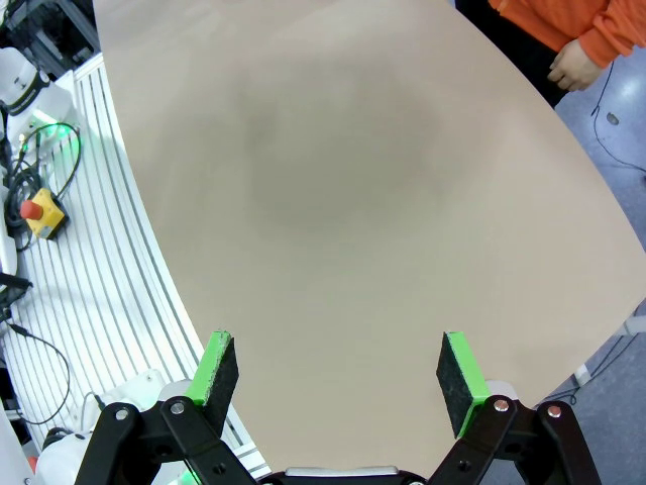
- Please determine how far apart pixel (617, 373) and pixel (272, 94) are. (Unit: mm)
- 1613 mm
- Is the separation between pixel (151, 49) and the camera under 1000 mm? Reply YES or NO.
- YES
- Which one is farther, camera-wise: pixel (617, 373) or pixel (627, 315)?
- pixel (617, 373)
